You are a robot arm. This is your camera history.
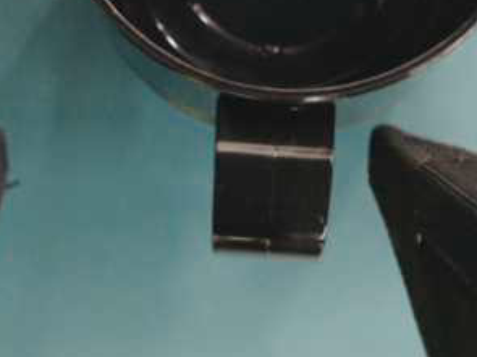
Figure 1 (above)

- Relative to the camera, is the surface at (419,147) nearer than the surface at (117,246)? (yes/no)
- Yes.
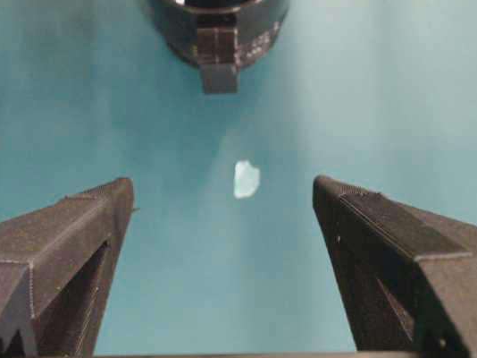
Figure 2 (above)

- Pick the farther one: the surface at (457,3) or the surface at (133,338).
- The surface at (457,3).
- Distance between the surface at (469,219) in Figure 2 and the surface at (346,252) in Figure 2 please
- 0.156 metres.
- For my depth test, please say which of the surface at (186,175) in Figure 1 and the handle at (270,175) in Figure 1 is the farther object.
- The surface at (186,175) in Figure 1.
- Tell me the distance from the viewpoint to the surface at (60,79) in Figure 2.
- 0.296 metres.
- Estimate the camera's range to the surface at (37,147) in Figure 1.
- 0.208 metres.
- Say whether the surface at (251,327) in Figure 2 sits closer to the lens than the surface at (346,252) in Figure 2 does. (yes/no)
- No.
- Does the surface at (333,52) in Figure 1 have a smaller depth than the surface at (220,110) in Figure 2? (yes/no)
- Yes.
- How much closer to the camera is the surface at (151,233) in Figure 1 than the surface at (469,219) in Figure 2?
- 0.067 metres.
